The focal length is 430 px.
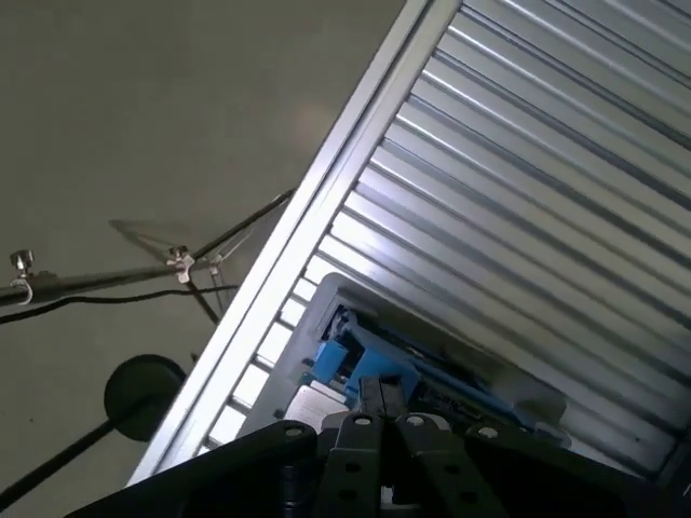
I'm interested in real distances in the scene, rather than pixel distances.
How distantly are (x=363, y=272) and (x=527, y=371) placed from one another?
153 mm

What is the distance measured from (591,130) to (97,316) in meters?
1.239

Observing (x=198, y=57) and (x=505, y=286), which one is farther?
(x=198, y=57)

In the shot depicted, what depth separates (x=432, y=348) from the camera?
1.094 ft

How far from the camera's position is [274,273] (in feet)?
1.120

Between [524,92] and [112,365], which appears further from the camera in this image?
[112,365]

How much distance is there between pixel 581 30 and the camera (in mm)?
334

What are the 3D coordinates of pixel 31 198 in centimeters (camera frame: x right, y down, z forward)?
(-87.2, -18.7, 117.8)

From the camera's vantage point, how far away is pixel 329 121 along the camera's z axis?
1.151 metres

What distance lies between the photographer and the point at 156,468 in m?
0.345

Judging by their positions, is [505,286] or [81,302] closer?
[505,286]

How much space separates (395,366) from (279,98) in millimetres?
1107

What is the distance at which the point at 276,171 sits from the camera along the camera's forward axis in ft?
3.788

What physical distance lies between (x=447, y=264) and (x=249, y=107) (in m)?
0.981

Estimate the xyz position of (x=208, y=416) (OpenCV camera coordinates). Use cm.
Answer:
(-11.0, 12.2, 34.4)

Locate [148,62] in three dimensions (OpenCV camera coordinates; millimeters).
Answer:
(-542, -560, 1167)

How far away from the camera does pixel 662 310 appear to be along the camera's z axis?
33.6cm

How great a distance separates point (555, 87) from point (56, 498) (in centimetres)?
151.7

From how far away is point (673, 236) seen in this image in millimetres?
335

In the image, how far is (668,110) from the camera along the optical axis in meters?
0.333
